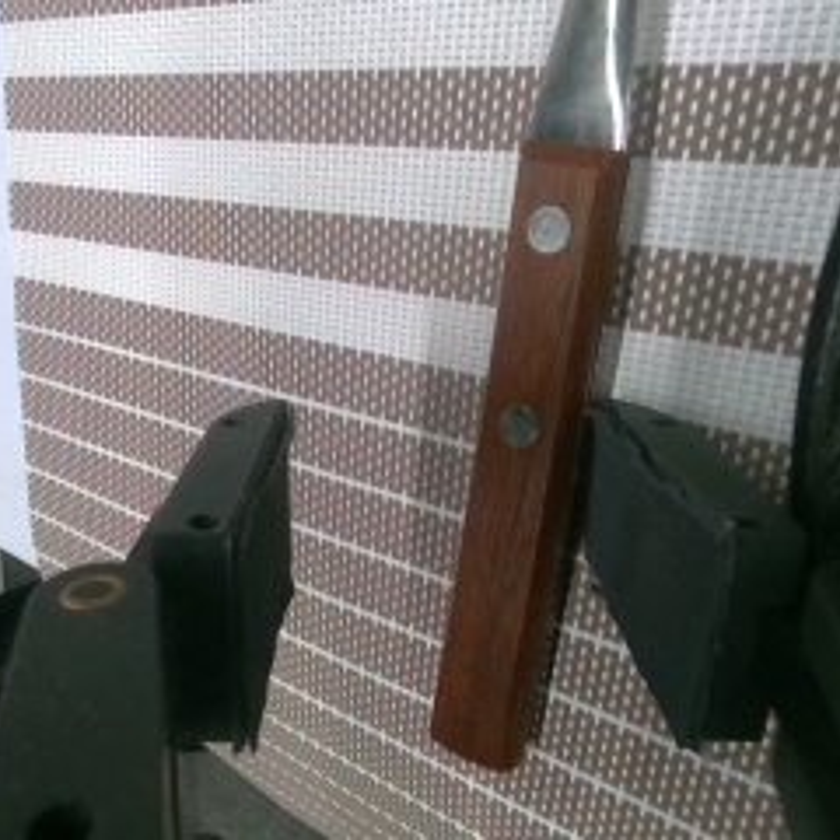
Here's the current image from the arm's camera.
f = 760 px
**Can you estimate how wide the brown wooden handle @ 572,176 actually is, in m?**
0.013 metres

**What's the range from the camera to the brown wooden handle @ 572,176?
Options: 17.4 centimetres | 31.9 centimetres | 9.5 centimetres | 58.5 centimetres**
9.5 centimetres

